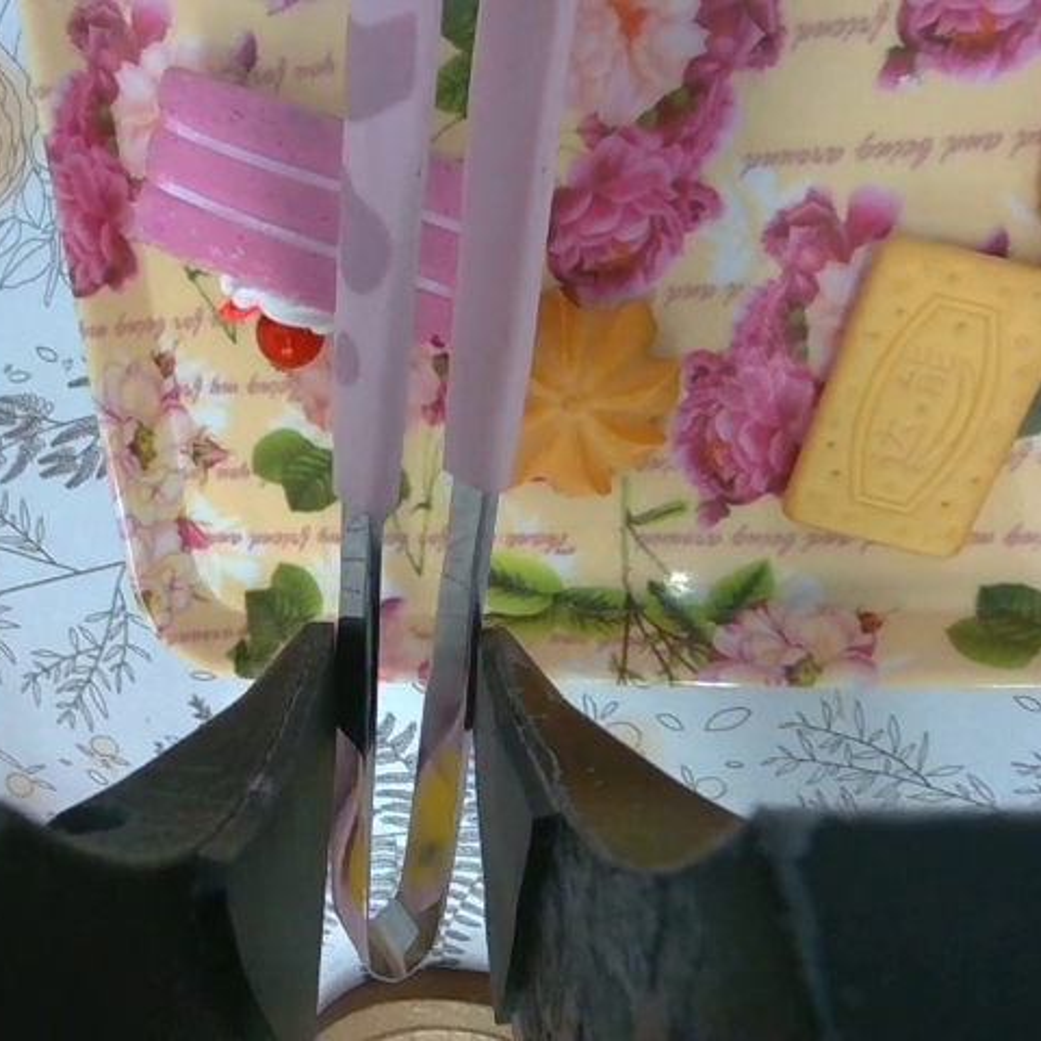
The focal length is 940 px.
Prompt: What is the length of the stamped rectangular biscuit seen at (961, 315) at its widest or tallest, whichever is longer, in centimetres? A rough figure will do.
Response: I'd say 5 centimetres.

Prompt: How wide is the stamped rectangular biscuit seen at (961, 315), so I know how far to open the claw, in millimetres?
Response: Best guess: 35 millimetres.

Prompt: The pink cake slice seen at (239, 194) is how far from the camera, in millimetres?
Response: The pink cake slice seen at (239, 194) sits about 170 millimetres away.

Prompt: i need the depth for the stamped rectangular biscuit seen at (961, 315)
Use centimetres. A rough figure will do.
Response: 17 centimetres or so.

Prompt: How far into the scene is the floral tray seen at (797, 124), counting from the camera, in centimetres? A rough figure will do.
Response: It's about 17 centimetres away.

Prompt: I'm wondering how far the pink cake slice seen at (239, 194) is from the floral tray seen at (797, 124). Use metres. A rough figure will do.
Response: Just about 0.10 metres.

